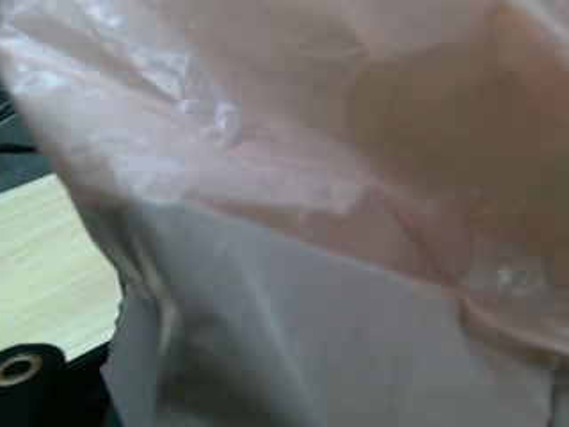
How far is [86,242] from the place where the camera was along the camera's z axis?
0.369 meters

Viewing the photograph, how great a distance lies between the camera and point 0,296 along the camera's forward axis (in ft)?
1.093

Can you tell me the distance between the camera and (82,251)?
36.3 centimetres

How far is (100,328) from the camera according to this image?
0.308 m

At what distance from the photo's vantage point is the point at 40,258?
358mm

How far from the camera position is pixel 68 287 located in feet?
1.102

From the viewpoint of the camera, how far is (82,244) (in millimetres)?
368

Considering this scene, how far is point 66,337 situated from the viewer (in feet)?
0.997

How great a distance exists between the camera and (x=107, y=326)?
12.14 inches
